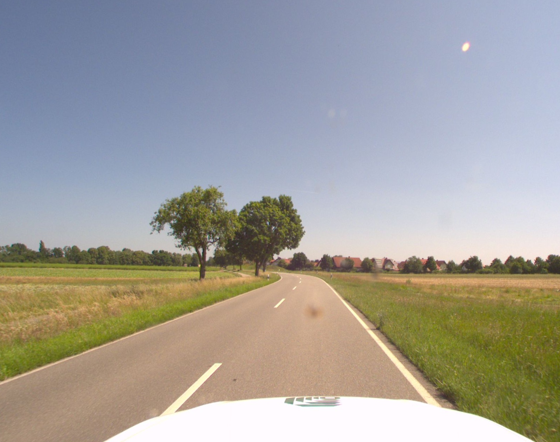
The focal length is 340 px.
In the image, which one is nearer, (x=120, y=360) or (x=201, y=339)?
(x=120, y=360)

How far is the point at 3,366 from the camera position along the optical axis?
529 cm

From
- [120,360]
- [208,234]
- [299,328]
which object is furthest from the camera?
[208,234]

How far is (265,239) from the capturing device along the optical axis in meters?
45.1

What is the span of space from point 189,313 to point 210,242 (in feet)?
53.3

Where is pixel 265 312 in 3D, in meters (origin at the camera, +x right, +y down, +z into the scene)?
(-0.52, 3.18, 11.83)

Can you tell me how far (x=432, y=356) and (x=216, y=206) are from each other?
951 inches

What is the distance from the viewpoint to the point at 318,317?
1032cm

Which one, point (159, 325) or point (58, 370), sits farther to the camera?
point (159, 325)

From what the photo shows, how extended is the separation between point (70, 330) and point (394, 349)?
25.5 feet

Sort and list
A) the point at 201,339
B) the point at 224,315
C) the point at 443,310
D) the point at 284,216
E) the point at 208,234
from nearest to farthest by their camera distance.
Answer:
the point at 201,339 < the point at 443,310 < the point at 224,315 < the point at 208,234 < the point at 284,216

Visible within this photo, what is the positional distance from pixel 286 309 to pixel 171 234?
49.4 ft

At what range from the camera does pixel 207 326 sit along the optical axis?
9.24m

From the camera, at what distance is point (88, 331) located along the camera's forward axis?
8445 millimetres

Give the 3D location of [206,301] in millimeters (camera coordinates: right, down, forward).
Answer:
(-3182, 3476, 14930)

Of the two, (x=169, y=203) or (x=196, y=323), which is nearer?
(x=196, y=323)

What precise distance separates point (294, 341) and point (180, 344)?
7.66 ft

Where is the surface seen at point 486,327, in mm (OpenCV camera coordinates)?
(4098, 2068, 6273)

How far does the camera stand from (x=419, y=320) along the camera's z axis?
820cm

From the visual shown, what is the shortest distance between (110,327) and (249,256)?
37.4 meters

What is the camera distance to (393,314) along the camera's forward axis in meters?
8.98

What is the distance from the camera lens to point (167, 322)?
409 inches

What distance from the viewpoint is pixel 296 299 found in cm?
1665
